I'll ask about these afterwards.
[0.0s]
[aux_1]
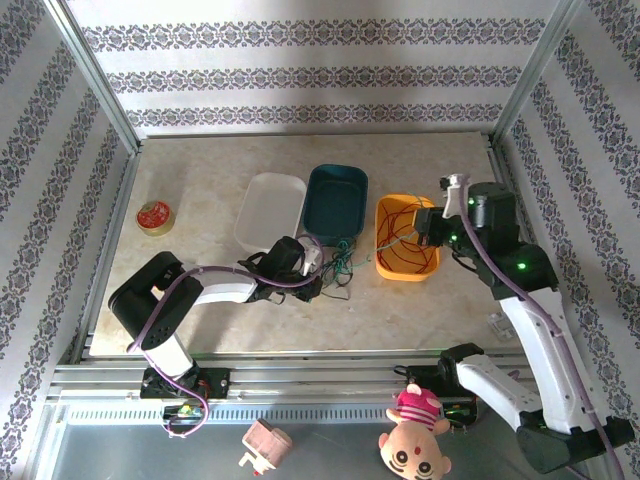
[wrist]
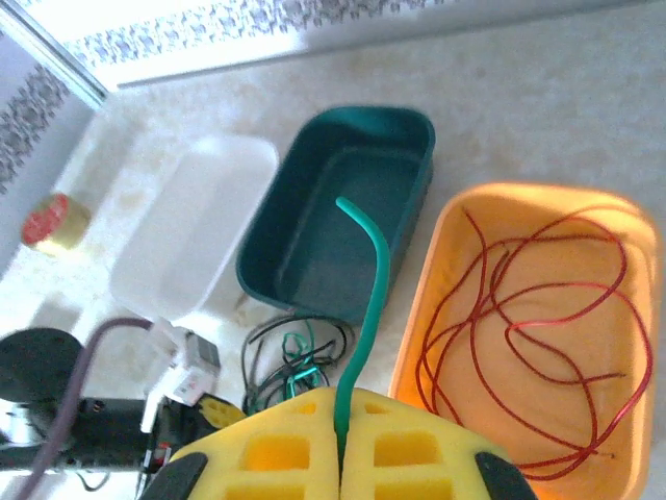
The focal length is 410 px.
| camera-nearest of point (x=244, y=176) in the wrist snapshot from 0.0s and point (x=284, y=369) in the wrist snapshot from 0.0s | point (x=284, y=369) in the wrist snapshot from 0.0s |
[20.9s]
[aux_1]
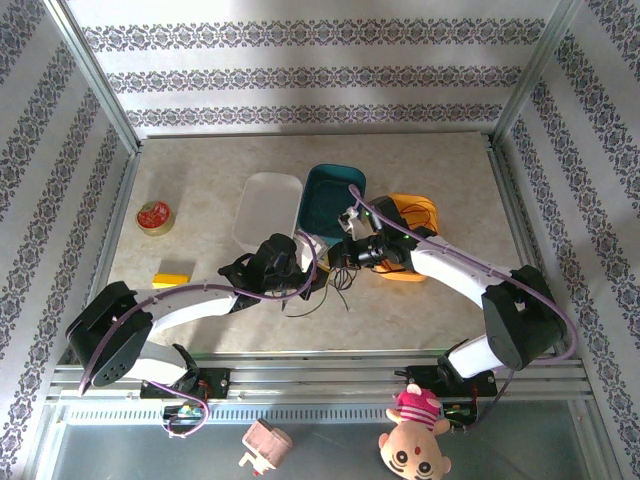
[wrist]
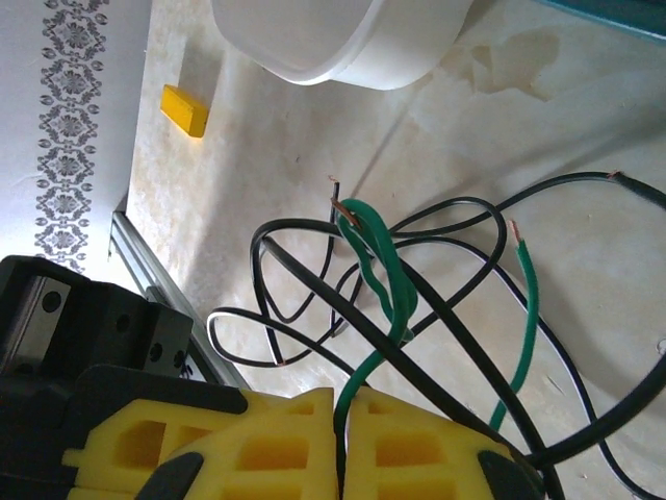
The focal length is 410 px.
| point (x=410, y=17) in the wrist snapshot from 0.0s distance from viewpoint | 563 millimetres |
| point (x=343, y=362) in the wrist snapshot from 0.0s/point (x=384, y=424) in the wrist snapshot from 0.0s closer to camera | point (x=384, y=424) in the wrist snapshot from 0.0s |
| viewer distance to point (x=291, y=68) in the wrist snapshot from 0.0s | 647 millimetres |
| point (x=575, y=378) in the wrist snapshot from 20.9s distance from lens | 160 millimetres |
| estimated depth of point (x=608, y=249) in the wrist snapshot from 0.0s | 356 millimetres |
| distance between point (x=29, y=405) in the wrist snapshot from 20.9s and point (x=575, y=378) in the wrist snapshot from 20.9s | 178 millimetres |
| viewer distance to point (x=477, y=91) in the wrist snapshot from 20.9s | 190 millimetres |
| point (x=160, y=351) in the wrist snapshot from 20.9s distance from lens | 147 millimetres |
